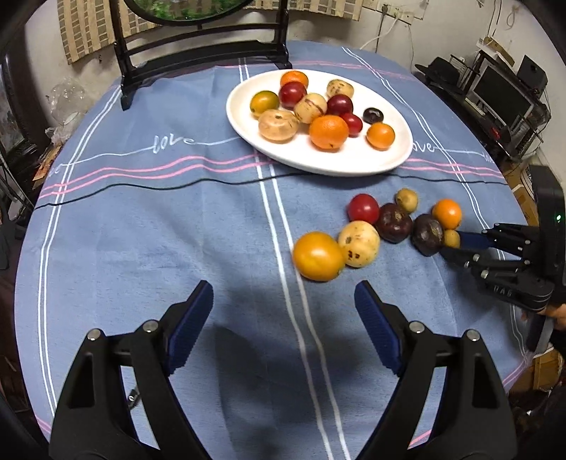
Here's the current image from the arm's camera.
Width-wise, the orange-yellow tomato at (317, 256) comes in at 3.6cm.
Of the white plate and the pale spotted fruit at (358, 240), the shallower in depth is the pale spotted fruit.
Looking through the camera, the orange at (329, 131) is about 21.7cm away.
